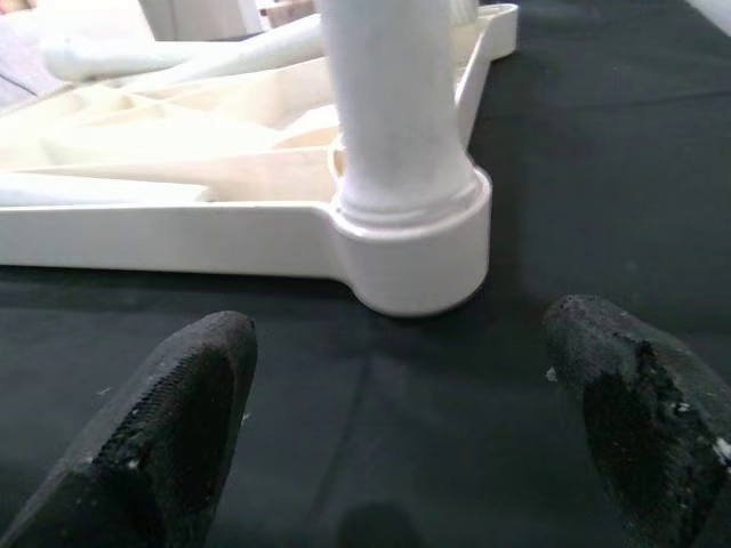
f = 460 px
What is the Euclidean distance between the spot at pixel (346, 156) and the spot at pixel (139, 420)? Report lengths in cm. Close to 10.9 cm.
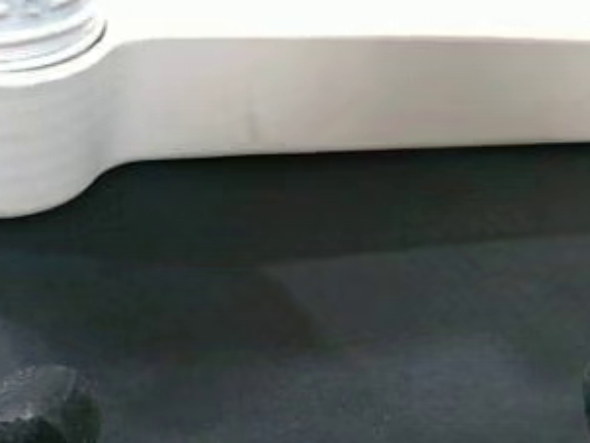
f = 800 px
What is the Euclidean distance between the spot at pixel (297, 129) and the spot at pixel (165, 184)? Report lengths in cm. Close to 3.7 cm.
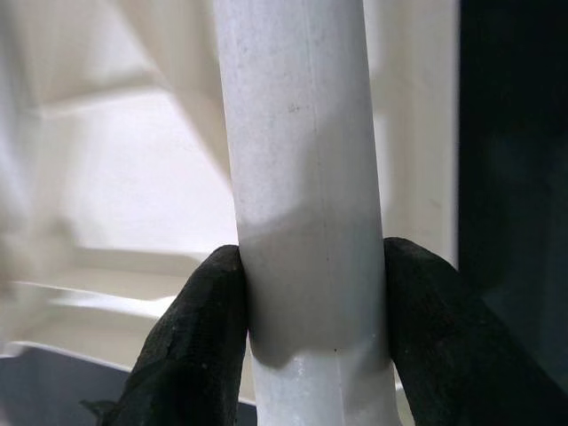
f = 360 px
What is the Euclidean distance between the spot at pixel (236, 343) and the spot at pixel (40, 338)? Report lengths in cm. Close to 26.4 cm.
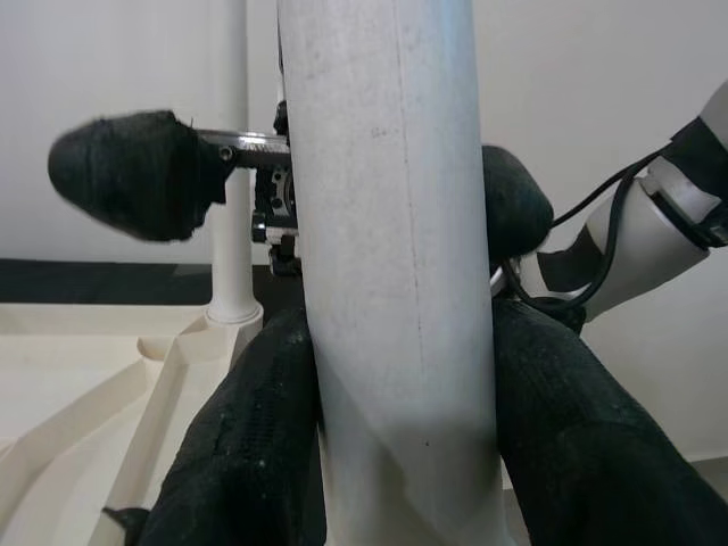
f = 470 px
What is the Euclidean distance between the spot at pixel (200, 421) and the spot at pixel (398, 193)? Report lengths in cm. Close to 4.5 cm.
